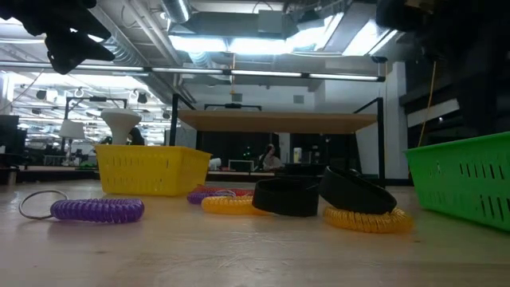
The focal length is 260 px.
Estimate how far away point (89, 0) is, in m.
0.40
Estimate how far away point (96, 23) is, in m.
0.33
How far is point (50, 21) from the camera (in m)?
0.36
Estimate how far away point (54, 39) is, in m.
0.36
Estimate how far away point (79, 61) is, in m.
0.42
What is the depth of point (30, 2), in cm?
32.0
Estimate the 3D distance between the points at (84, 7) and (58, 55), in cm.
8.5
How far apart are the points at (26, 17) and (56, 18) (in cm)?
4.9
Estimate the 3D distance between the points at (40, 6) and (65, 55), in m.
0.07
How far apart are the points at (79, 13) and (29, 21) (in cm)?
7.0
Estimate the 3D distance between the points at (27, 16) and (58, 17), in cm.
5.2
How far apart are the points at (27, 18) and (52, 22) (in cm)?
4.0
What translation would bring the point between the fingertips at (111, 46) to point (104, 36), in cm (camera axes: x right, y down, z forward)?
0.3, -0.6, -2.1
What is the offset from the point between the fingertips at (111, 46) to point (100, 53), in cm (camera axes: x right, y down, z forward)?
-2.1, 0.6, 1.0
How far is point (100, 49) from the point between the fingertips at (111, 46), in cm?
2.7
